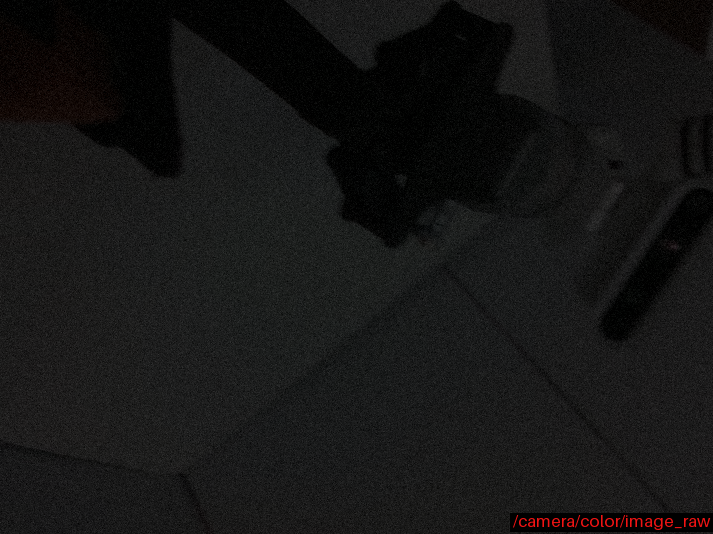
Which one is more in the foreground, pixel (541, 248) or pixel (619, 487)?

pixel (619, 487)

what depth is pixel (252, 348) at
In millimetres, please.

698

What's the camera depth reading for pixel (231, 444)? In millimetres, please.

830

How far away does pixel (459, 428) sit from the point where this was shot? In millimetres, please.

744

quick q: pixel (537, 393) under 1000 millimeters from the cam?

yes

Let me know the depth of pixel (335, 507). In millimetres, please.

755

